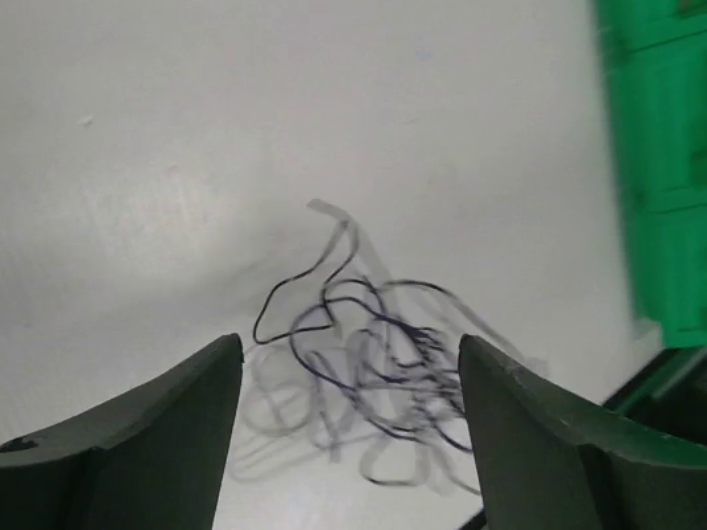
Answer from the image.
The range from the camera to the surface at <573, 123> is 382 millimetres.
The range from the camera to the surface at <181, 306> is 233 millimetres.
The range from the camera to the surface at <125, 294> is 219 millimetres.
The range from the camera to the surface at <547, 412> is 87 millimetres.
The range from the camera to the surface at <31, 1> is 195 millimetres.
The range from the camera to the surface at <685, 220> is 396 millimetres.
